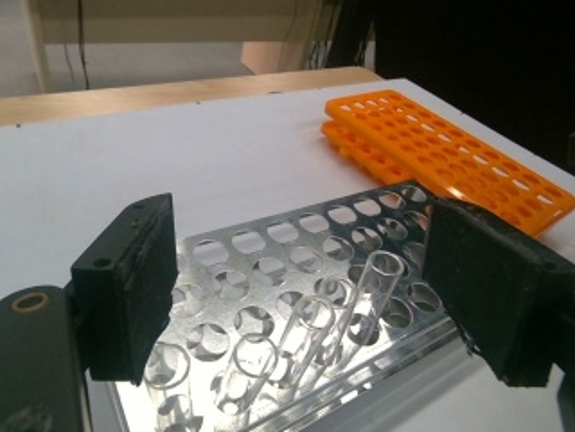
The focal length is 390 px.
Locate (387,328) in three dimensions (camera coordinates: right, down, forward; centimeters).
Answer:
(4.9, 5.5, 19.5)

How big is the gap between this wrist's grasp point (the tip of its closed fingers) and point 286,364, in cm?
8.4

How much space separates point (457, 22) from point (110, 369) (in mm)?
1392

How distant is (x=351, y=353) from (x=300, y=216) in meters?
0.09

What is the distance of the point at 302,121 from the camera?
0.50m

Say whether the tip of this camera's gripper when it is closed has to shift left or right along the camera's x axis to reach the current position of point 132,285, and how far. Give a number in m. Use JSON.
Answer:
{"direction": "left", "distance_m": 0.031}

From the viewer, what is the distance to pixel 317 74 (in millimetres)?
689

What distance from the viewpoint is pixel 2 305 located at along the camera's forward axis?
0.06 metres

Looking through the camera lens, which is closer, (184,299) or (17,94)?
(184,299)

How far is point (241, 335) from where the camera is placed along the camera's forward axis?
173mm

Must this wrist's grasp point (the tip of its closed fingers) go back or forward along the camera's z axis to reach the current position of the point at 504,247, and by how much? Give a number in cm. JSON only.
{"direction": "back", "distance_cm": 3.2}

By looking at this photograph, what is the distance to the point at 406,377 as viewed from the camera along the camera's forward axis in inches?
10.21

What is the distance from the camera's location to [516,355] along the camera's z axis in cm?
7.7

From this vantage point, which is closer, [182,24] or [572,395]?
[572,395]

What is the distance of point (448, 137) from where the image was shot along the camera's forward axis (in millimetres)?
443

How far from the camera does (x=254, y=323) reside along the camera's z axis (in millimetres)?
179

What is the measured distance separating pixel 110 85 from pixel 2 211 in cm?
178.7

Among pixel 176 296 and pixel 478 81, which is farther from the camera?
pixel 478 81

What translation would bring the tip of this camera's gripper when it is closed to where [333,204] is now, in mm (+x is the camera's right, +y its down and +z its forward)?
(28, -10, 148)

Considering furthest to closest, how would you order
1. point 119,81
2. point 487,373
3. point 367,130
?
point 119,81
point 367,130
point 487,373

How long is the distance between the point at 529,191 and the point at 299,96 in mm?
313

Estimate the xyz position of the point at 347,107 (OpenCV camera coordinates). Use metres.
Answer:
(0.068, -0.125, 0.453)

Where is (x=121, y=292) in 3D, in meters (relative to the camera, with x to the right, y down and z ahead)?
(-0.030, 0.014, 0.067)

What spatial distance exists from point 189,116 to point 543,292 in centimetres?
43.6

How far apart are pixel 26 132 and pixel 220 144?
19.3cm

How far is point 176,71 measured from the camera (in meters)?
2.12

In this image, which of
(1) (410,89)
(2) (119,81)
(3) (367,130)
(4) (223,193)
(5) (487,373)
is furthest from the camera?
(2) (119,81)
